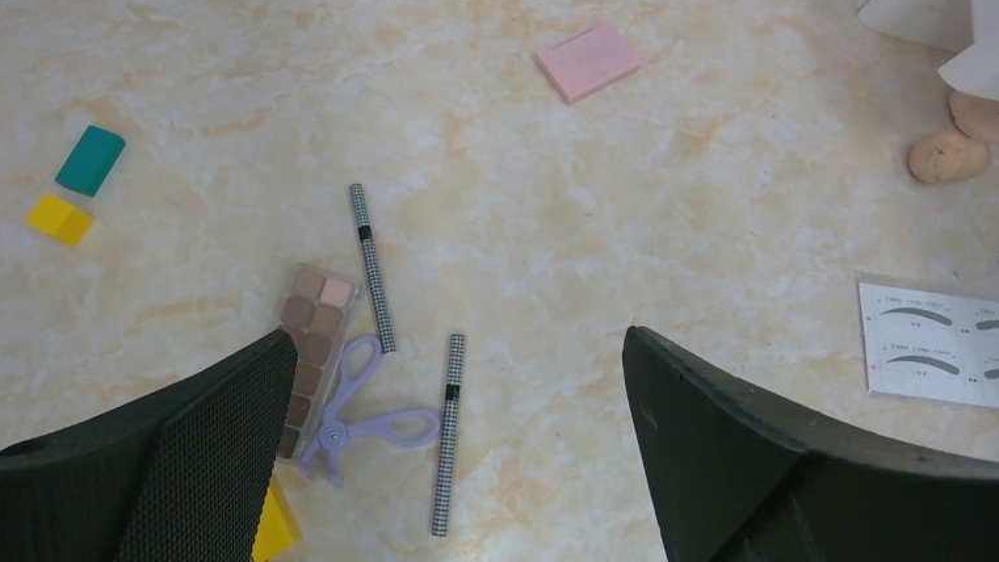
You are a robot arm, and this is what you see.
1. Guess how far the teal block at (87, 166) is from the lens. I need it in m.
Roughly 0.414 m from the viewpoint.
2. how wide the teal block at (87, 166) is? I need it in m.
0.031 m, roughly.
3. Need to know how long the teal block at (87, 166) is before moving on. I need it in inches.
It measures roughly 2.0 in.
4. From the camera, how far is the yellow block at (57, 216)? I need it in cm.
38.8 cm.
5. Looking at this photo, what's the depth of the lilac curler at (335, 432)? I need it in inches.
Maybe 14.4 in.
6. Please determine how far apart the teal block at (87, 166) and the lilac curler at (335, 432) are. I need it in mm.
My estimate is 270 mm.
